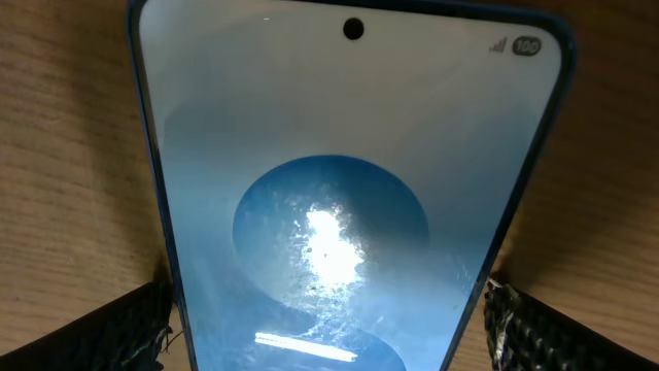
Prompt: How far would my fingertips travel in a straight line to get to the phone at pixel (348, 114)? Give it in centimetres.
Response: Roughly 5.6 centimetres.

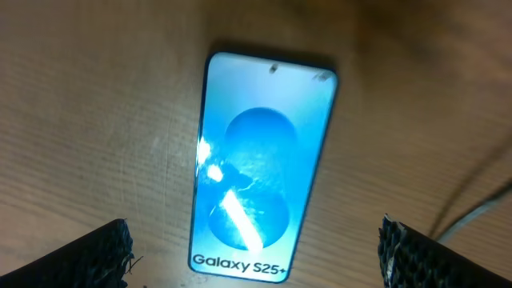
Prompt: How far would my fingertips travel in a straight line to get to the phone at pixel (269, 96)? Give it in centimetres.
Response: Roughly 7.8 centimetres.

